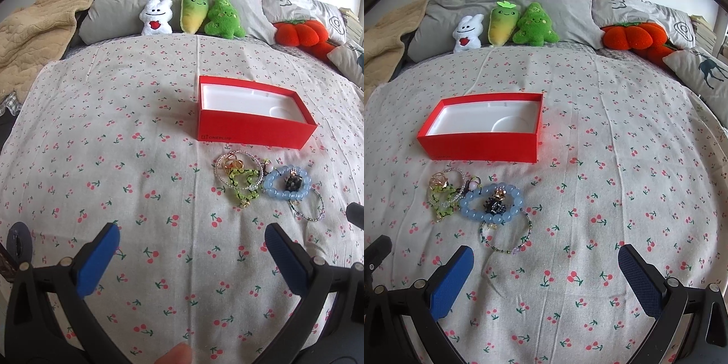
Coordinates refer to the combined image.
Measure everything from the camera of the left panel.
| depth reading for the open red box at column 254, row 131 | 21.3 centimetres |
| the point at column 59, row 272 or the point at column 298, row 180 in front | the point at column 59, row 272 |
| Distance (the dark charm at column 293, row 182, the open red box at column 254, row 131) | 8.8 centimetres |
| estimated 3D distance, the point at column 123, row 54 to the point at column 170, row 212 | 43.3 centimetres |
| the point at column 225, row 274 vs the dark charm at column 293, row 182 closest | the point at column 225, row 274 |
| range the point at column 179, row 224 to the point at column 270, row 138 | 17.6 centimetres |
